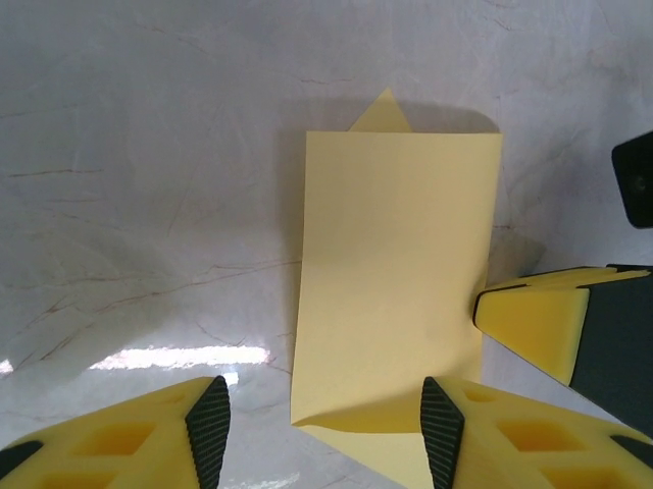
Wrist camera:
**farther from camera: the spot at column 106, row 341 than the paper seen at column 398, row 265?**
No.

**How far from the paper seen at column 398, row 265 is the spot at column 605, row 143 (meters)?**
0.15

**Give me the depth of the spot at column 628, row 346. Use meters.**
0.14

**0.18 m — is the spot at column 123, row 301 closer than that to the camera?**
Yes.

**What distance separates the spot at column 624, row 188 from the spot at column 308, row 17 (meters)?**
0.17

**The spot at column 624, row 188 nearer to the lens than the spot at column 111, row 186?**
No.

